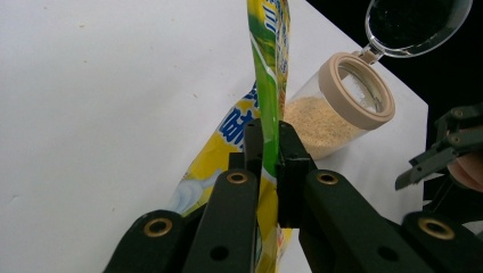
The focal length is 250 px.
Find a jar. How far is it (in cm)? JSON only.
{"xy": [340, 107], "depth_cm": 21.5}
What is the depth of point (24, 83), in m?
0.193
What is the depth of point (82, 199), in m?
0.174
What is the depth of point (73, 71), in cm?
21.4
